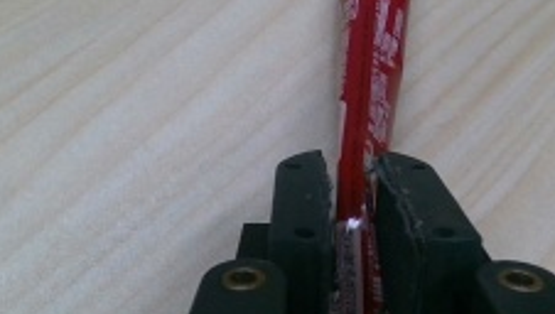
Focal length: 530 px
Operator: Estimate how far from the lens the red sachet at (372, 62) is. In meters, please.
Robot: 0.112 m, roughly.
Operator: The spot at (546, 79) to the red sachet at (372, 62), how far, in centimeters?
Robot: Roughly 6.7 cm.
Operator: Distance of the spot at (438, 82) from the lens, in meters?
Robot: It's 0.147 m away.
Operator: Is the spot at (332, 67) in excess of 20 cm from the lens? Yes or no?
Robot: no
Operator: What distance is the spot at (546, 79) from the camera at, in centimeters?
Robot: Roughly 14.8 cm.
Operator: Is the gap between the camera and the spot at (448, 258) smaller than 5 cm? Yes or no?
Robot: no
